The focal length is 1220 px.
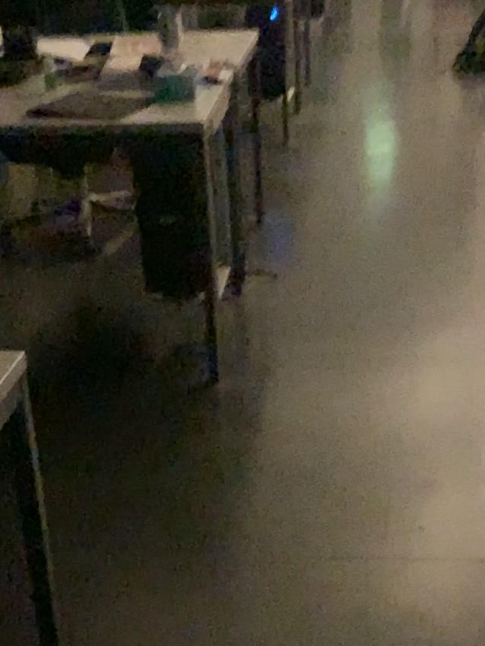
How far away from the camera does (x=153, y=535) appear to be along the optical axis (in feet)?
8.88

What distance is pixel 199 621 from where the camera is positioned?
2.38 m

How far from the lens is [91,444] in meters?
3.15

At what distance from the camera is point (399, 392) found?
11.1ft

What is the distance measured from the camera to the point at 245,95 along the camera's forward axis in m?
4.03

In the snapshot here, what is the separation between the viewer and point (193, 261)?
3.63 m

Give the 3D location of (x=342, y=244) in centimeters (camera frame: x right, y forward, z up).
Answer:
(37, 461, 29)

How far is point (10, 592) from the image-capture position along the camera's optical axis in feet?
8.26

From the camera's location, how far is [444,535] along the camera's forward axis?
2.64 meters

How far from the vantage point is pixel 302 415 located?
128 inches
